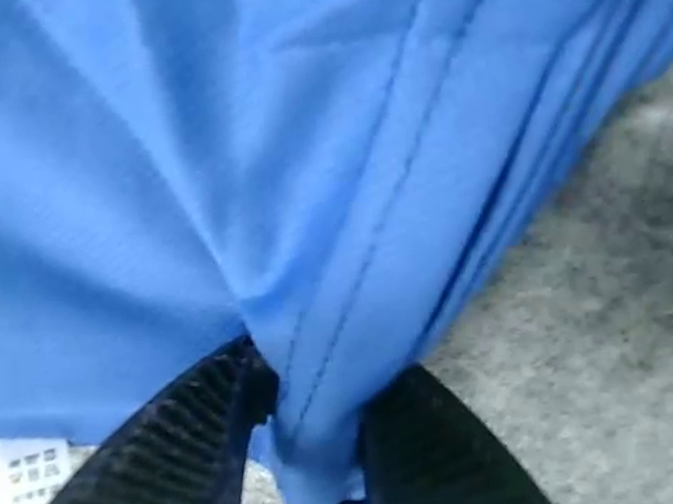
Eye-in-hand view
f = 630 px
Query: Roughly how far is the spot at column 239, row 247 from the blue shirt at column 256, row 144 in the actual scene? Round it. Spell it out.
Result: Two centimetres
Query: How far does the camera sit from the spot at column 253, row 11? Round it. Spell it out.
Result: Nine centimetres
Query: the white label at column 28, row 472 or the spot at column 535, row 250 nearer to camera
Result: The spot at column 535, row 250
